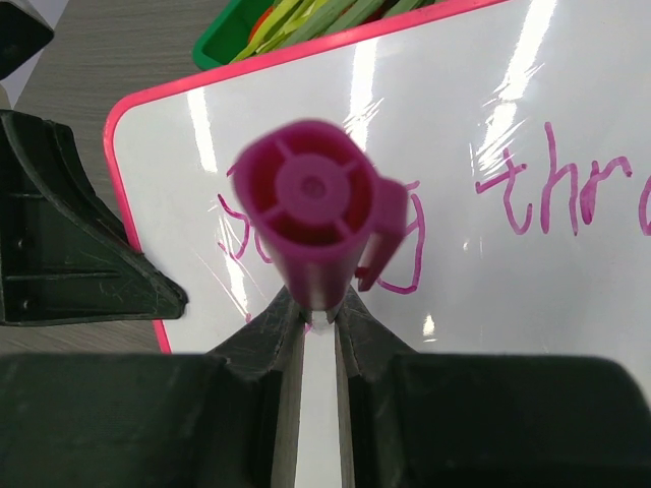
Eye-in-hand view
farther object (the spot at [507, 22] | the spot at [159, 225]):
spot at [159, 225]
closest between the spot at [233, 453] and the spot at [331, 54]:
spot at [233, 453]
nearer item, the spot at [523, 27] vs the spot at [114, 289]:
spot at [523, 27]
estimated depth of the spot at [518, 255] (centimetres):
15.9
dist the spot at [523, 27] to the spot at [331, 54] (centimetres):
7.2
